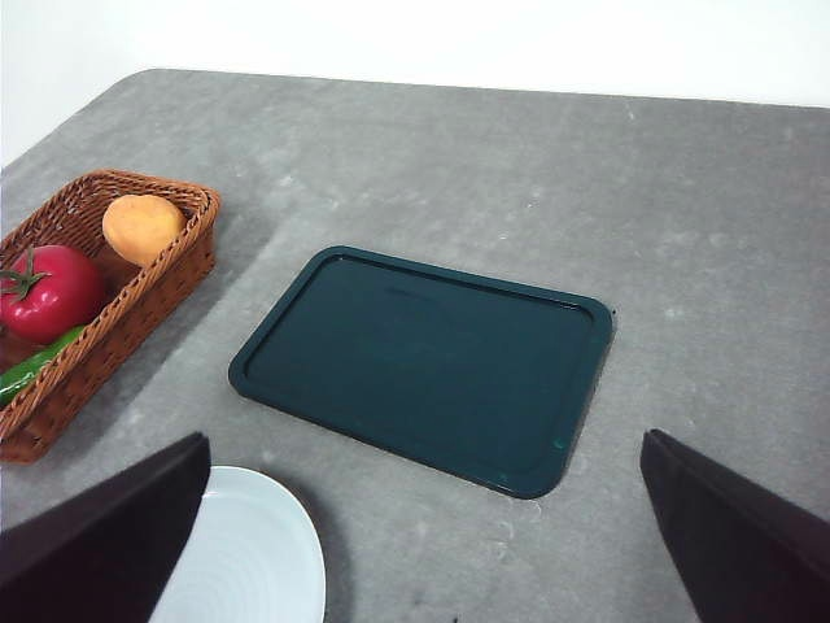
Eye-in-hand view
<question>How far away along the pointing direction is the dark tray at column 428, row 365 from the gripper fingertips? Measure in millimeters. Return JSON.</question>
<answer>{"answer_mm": 284}</answer>
